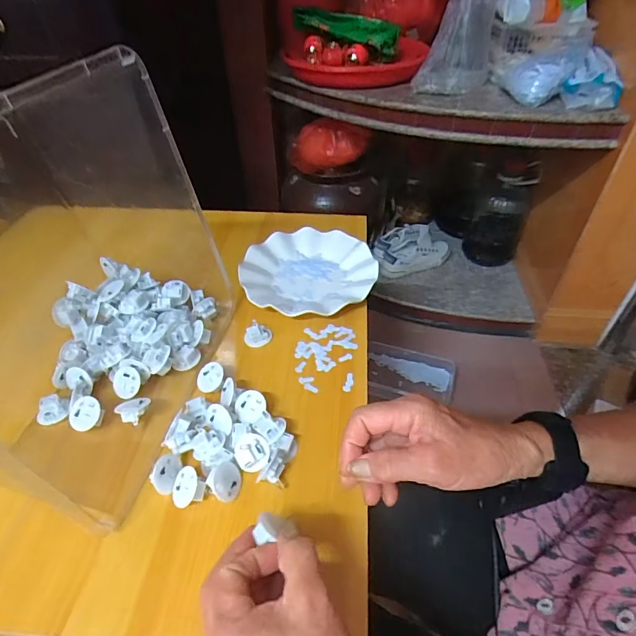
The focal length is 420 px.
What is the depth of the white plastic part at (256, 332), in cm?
50.7
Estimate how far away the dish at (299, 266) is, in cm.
58.6
